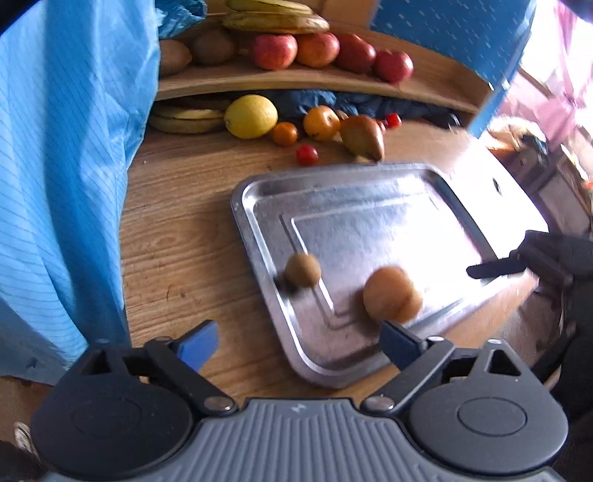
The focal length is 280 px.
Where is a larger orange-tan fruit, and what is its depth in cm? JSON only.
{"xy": [391, 294], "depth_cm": 20.1}
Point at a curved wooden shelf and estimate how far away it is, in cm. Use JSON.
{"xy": [297, 80], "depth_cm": 30.0}
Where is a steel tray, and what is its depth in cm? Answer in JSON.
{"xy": [259, 208], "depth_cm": 26.2}
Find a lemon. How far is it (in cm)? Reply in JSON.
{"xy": [251, 116], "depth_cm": 27.7}
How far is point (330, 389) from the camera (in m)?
0.190
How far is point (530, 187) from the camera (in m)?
1.553
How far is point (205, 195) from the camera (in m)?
0.258
